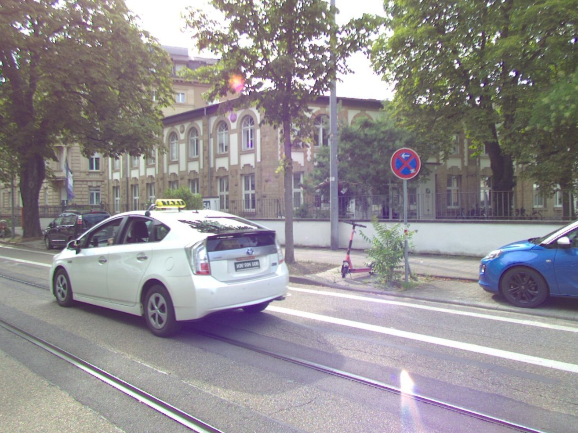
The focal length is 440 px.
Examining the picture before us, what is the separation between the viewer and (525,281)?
6.82 meters

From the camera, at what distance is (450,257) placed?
12.0m

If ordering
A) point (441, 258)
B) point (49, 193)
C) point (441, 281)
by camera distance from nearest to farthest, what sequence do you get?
point (441, 281)
point (441, 258)
point (49, 193)

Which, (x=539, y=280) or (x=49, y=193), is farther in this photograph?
(x=49, y=193)

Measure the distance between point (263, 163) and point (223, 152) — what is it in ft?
13.1

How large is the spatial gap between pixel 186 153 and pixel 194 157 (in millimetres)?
812

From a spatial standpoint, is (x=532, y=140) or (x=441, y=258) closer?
(x=441, y=258)

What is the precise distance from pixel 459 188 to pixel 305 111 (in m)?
22.7

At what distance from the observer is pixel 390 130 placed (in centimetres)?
1970

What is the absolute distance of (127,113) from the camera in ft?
78.6

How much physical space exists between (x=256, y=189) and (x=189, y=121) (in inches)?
318

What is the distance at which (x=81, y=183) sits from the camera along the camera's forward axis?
151 ft

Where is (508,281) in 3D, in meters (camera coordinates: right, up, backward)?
(3.46, -0.99, -6.97)

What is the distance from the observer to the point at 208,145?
28865 millimetres

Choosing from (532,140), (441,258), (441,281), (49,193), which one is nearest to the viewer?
(441,281)

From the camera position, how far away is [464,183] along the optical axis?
30330 mm

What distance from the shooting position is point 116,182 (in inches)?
1468

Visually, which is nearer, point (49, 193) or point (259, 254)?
point (259, 254)

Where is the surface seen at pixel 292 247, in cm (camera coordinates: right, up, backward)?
(4, -35, -515)

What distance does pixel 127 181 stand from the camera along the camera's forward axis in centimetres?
3615

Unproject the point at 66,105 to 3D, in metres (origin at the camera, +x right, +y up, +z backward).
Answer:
(-10.89, 5.31, -21.23)

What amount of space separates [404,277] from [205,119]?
22759 mm

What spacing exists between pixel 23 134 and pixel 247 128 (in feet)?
39.0
